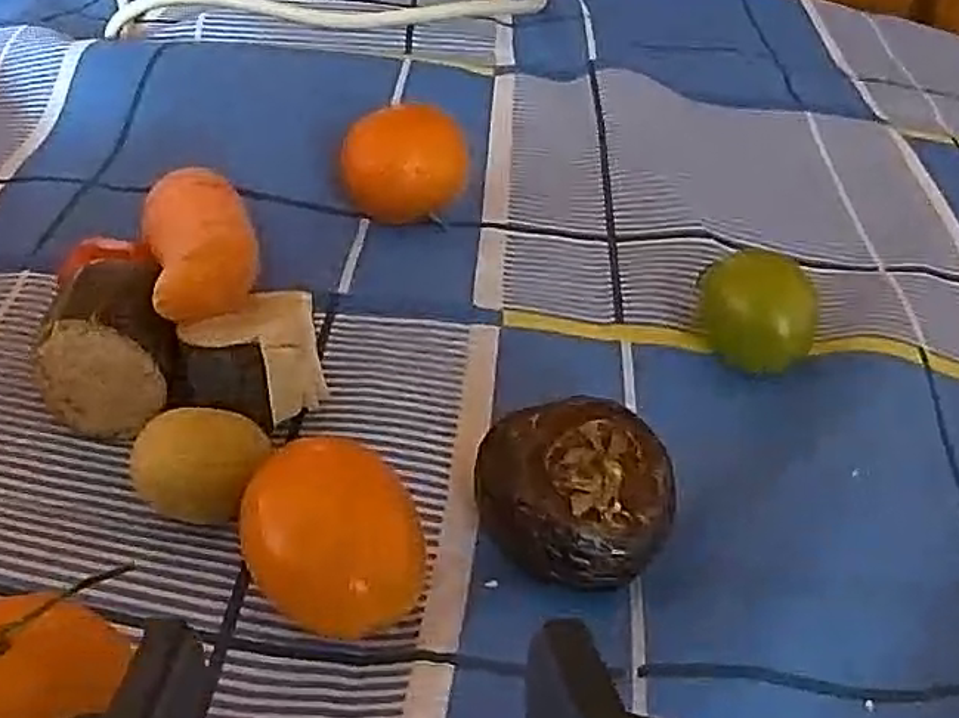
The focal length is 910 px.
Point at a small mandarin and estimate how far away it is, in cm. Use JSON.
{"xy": [402, 161], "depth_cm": 25.8}
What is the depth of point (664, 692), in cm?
15.5
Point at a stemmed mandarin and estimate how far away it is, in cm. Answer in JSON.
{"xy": [11, 686], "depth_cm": 13.0}
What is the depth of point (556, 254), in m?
0.27
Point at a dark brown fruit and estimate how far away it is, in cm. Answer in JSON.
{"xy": [577, 494], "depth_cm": 17.3}
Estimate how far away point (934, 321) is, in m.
0.24
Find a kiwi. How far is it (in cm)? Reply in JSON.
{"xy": [200, 464], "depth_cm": 18.2}
